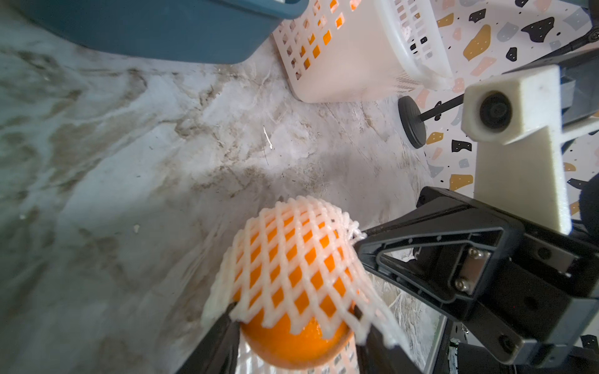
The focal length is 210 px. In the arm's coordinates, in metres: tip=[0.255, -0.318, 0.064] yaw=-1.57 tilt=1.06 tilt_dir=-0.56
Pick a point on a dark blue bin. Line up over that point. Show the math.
Dark blue bin: pixel (211, 31)
Spot straight below the gripper: (296, 313)
Gap right in the picture: about -0.053 m
Gap up in the picture: about 0.128 m
Picture right, in the arm's axes = (cos(yaw), sin(yaw)) = (cos(-1.57), sin(-1.57)) = (0.001, -1.000)
Picture up, in the arm's axes = (-sin(yaw), cos(yaw)) = (1.000, 0.001)
Move = gap right * picture right + gap up * picture up = -0.053 * (0.001, -1.000) + 0.128 * (1.000, 0.001) = (0.128, 0.053) m
Target = tip + move = (0.255, -0.318) + (0.128, 0.053) = (0.383, -0.265) m
Length of the move = sqrt(0.128^2 + 0.053^2) = 0.139 m
Already lined up (within 0.02 m)? 0.139 >= 0.02, so no
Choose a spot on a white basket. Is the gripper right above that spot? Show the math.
White basket: pixel (360, 51)
Spot straight below the gripper: (296, 313)
Gap right in the picture: about 0.025 m
Gap up in the picture: about 0.142 m
Picture right, in the arm's axes = (cos(yaw), sin(yaw)) = (cos(-1.57), sin(-1.57)) = (0.001, -1.000)
Picture up, in the arm's axes = (-sin(yaw), cos(yaw)) = (1.000, 0.001)
Move = gap right * picture right + gap up * picture up = 0.025 * (0.001, -1.000) + 0.142 * (1.000, 0.001) = (0.142, -0.025) m
Target = tip + move = (0.255, -0.318) + (0.142, -0.025) = (0.397, -0.343) m
Length of the move = sqrt(0.142^2 + (-0.025)^2) = 0.144 m
Lined up (within 0.02 m)? 0.144 >= 0.02, so no
